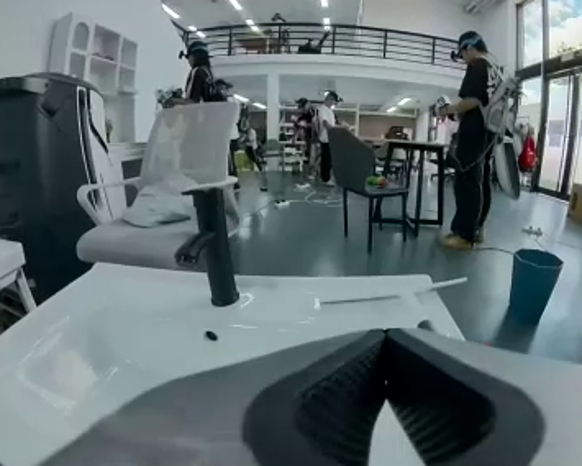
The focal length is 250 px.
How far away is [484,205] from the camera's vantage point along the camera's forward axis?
4.588 feet

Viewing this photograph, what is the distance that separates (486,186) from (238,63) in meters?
5.920

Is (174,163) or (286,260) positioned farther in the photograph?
(286,260)

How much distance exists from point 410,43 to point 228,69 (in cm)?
436.8

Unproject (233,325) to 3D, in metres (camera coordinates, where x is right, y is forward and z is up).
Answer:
(-0.085, 0.361, -0.130)

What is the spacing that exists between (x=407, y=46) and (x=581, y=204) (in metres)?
5.014

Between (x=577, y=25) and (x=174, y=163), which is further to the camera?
(x=577, y=25)

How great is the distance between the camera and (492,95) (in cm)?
104.6

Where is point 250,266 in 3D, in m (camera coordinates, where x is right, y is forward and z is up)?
(-0.243, 1.525, -0.198)

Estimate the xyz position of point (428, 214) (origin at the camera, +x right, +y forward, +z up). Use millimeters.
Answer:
(1319, 2137, 166)

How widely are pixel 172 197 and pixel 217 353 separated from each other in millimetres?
724

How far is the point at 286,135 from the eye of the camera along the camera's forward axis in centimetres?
600.0

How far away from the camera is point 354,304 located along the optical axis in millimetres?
371

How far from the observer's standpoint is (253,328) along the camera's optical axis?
351 millimetres

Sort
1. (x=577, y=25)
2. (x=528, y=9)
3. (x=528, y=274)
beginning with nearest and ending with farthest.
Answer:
(x=528, y=274) → (x=577, y=25) → (x=528, y=9)

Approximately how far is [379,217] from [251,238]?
1022 millimetres

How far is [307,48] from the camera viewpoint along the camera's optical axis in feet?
16.116

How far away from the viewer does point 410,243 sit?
63.83 inches

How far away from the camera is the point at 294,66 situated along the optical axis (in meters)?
4.974

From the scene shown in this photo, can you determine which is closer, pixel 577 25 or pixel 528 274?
pixel 528 274

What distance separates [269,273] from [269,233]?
62.7 cm

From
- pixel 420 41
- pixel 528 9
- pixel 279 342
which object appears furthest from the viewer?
pixel 420 41

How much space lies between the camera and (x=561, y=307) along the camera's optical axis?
0.710 m
